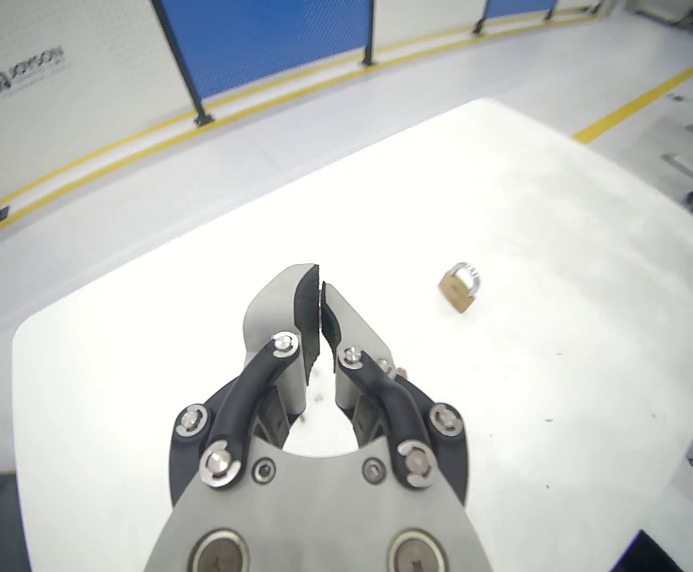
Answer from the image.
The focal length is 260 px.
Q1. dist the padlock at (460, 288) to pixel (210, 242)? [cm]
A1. 35

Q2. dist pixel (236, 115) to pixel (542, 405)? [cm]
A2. 215

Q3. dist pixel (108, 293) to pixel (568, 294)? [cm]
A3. 63

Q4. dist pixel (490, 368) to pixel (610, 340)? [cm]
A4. 17

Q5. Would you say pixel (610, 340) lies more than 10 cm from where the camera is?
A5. Yes.

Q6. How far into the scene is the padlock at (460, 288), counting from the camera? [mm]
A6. 295

